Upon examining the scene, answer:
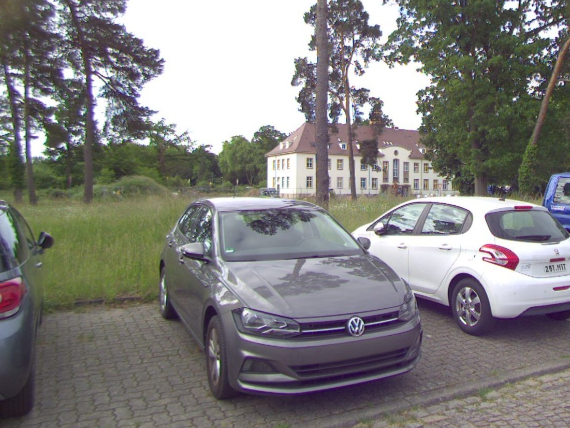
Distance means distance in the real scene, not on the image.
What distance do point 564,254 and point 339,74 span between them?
5192 cm

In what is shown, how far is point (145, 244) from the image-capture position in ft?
34.8

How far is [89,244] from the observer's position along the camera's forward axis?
959 centimetres

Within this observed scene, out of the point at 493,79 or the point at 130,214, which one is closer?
the point at 130,214

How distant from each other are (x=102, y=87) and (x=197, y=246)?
46.9 m

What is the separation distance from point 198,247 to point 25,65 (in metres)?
43.8

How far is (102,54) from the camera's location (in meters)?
42.0

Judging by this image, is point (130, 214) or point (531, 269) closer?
point (531, 269)

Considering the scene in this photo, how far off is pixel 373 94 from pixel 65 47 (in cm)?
2768

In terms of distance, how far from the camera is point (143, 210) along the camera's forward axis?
11.6 meters

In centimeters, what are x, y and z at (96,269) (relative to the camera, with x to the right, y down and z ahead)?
(-268, 75, 795)

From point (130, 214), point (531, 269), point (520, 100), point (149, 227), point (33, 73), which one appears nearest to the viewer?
point (531, 269)

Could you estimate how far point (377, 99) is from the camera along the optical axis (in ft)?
170

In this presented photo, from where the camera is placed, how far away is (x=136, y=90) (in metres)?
47.1

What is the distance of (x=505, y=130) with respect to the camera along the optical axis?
4109cm

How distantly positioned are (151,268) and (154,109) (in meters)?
41.9

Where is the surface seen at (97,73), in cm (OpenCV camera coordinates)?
(-1537, -1134, 4487)

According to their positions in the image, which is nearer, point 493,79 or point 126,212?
point 126,212

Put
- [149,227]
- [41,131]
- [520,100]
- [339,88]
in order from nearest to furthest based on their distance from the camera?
1. [149,227]
2. [520,100]
3. [41,131]
4. [339,88]

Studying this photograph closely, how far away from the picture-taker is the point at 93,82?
44.1m

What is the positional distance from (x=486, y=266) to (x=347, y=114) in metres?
48.2

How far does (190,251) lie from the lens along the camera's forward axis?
4.69m

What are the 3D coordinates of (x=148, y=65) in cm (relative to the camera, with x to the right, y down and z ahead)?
(-1118, -1198, 4402)
